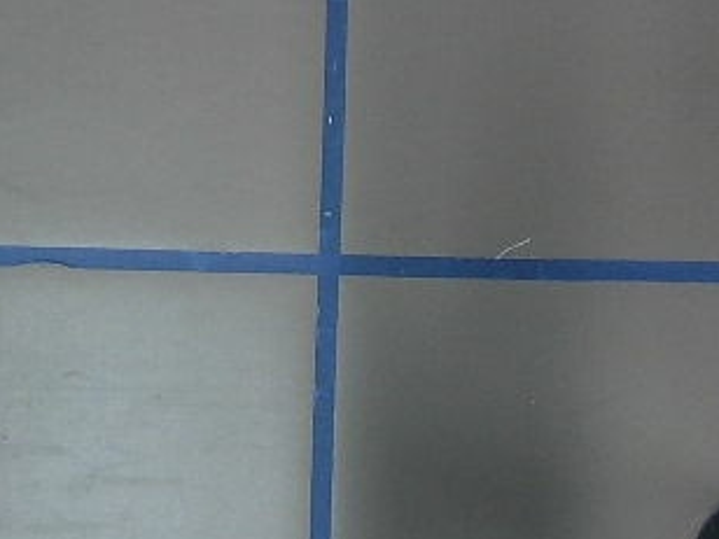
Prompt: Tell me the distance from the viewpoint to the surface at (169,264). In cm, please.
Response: 50.3 centimeters

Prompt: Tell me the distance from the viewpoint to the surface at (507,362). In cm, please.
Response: 51.3 centimeters

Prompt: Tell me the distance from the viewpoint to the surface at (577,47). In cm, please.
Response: 50.9 centimeters

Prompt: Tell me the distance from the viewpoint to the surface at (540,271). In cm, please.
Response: 51.2 centimeters

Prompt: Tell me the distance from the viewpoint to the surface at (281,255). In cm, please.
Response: 50.6 centimeters

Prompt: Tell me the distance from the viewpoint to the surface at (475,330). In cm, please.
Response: 51.2 centimeters

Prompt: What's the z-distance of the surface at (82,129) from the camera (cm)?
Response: 50.0 centimeters

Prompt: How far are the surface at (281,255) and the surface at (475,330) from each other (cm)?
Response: 9.8 centimeters

